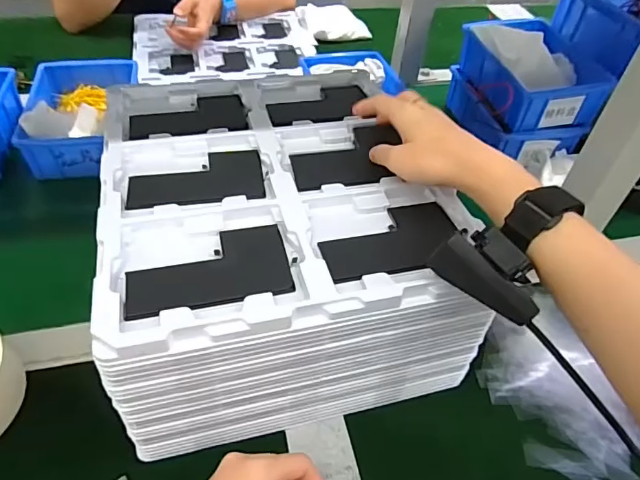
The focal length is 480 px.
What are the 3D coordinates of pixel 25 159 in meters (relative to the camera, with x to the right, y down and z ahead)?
(-0.352, -0.096, 0.566)

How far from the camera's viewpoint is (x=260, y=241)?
340 mm

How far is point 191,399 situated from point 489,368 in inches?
10.81

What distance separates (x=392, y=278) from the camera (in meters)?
0.323

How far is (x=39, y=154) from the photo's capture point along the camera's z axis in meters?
0.556

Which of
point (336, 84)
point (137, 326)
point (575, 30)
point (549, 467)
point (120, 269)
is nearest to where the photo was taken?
point (137, 326)

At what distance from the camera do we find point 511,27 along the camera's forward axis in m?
0.675

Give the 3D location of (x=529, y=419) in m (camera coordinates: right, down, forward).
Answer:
(0.182, 0.156, 0.415)

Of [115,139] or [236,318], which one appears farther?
[115,139]

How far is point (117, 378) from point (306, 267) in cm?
13.4

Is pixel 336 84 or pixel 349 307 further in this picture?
pixel 336 84

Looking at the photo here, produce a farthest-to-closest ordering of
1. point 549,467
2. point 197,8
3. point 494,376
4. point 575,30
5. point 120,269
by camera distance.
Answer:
point 197,8 > point 575,30 > point 494,376 > point 549,467 > point 120,269

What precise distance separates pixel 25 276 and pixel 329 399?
43.2 cm

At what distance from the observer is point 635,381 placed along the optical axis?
24.5cm

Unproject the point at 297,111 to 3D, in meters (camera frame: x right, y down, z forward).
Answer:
(-0.023, -0.130, 0.481)

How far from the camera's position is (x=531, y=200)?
292 millimetres

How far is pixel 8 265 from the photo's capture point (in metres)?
0.578

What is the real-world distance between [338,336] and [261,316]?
0.062 metres

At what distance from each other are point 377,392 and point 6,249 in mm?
478

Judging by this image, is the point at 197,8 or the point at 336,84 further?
the point at 197,8

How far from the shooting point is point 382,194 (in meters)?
0.386

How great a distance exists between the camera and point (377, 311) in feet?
1.024

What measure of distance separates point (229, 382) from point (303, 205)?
140 millimetres
